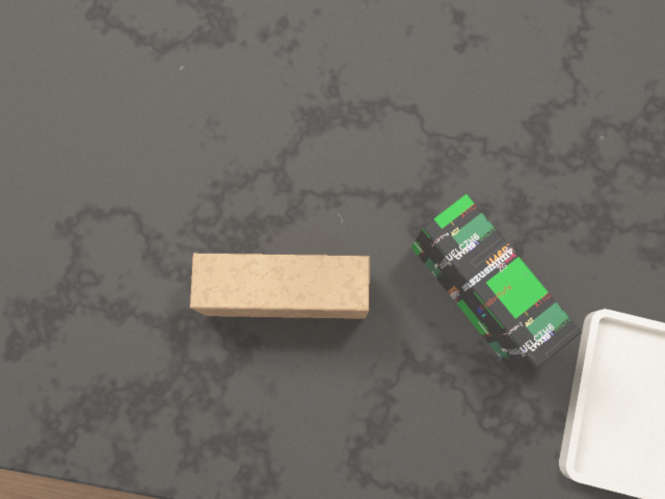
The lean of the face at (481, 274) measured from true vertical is 90°.
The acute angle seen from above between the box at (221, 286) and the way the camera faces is 88°.
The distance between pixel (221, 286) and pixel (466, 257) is 5.3 inches.
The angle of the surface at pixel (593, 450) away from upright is 90°.
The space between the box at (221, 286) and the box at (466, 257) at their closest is 1.3 inches.
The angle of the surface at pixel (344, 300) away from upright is 90°.
